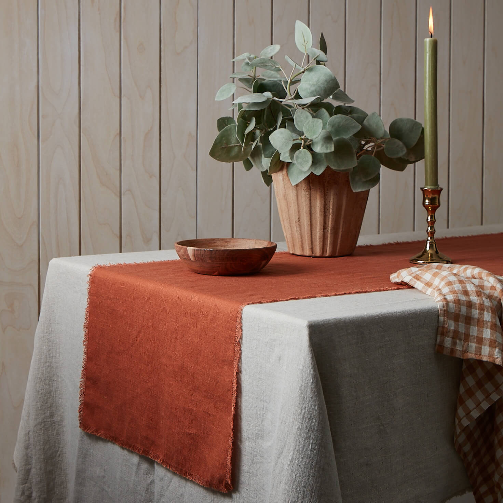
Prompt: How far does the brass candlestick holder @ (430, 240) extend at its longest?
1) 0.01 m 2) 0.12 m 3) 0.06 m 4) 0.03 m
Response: 2) 0.12 m

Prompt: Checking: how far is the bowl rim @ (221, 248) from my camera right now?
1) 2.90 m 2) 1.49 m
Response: 2) 1.49 m

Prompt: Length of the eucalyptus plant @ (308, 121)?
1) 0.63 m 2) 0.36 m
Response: 2) 0.36 m

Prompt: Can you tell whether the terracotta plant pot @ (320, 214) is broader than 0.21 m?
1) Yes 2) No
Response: 2) No

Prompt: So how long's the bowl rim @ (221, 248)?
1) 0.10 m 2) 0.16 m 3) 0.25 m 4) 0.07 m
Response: 2) 0.16 m

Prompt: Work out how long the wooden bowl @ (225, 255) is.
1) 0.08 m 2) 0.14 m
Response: 2) 0.14 m

